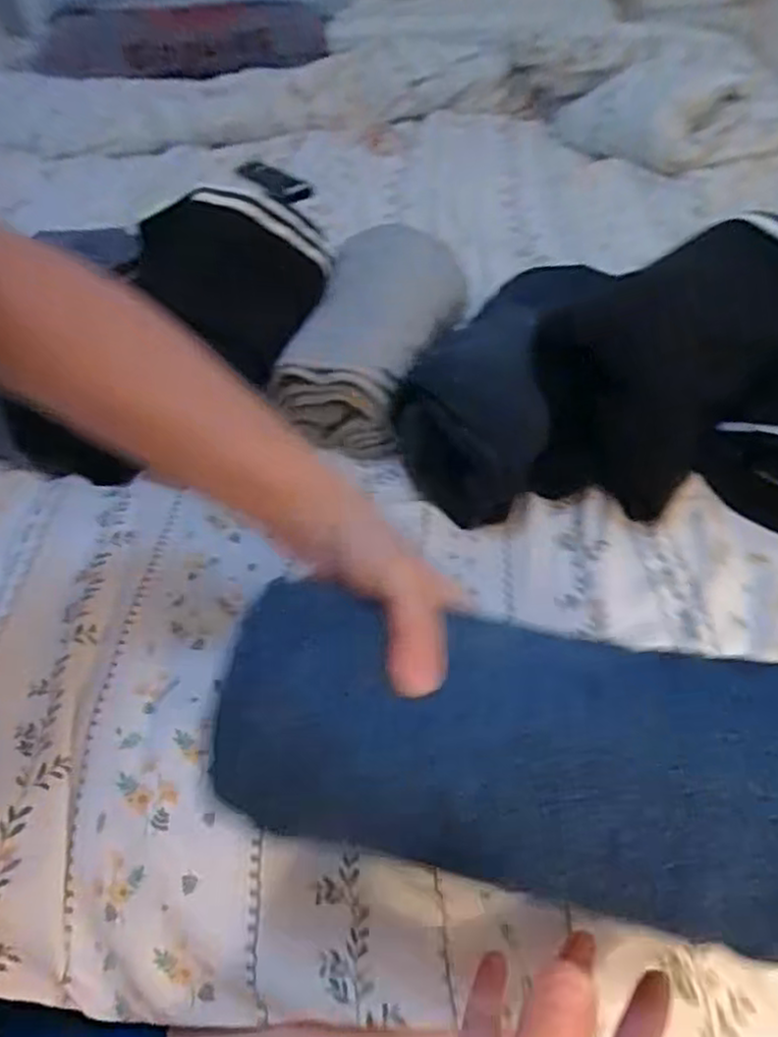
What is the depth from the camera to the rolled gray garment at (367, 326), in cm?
65.1
